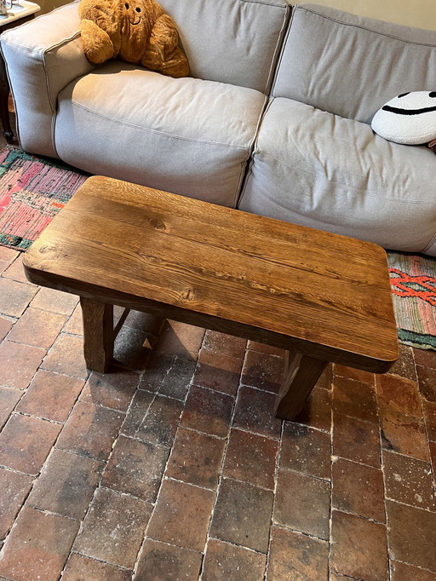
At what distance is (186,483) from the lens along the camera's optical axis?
1.32 m

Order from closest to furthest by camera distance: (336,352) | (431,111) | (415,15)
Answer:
1. (336,352)
2. (431,111)
3. (415,15)

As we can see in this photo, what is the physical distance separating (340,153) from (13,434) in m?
1.84

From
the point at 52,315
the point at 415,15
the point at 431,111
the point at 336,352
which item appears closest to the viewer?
the point at 336,352

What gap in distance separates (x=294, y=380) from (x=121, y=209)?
0.79 metres

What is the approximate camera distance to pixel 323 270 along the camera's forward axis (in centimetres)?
133

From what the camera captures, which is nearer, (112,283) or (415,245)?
(112,283)

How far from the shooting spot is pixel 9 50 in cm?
197

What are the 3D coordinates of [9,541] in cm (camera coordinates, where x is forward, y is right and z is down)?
(114, -56, 67)

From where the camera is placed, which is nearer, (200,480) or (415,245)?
(200,480)

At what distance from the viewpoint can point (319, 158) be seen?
80.7 inches

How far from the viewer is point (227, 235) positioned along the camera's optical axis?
4.56 ft

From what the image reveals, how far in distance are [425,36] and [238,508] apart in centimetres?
263

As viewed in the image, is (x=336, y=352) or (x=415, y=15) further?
(x=415, y=15)

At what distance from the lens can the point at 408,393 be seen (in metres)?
1.68

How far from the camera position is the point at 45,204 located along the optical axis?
7.09 ft

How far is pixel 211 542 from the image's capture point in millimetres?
1211

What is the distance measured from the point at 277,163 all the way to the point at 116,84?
93 centimetres

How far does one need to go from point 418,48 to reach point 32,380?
2.61 m

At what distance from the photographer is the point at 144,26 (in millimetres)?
2285

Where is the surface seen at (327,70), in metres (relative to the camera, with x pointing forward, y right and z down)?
(2.45, 0.63, -1.27)

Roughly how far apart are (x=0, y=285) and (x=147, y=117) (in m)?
1.04

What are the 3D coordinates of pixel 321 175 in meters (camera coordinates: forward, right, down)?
(2.04, 0.50, -0.56)
